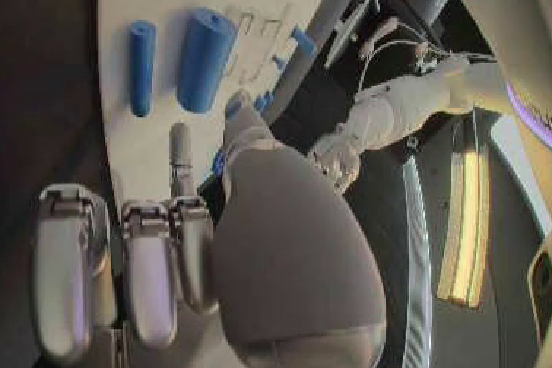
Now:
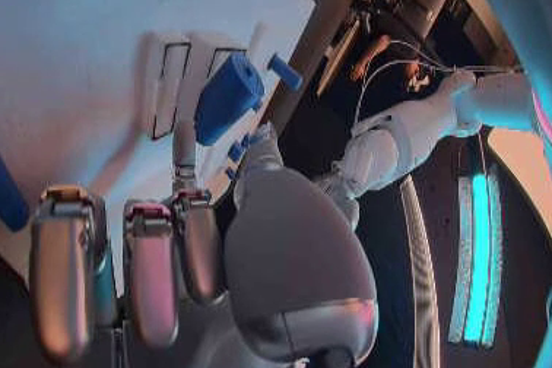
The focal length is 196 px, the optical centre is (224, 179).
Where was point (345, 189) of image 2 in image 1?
[347, 145]
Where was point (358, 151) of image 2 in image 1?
[360, 114]
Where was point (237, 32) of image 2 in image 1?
[270, 7]
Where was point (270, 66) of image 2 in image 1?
[293, 34]
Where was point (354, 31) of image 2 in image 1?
[363, 8]
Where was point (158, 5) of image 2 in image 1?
out of view
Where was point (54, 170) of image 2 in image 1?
[161, 85]
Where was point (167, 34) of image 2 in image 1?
[238, 7]
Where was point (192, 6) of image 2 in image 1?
out of view
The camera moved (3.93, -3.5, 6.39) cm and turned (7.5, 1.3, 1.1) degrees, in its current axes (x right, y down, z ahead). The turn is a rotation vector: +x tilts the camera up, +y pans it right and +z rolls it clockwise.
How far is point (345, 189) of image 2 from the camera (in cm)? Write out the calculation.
Match in image 1: (347, 145)
Lens distortion: too large to triangulate
Depth ≈ 32.1 cm
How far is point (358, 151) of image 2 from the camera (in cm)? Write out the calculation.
Match in image 1: (360, 114)
Lens distortion: too large to triangulate
Depth ≈ 30.6 cm
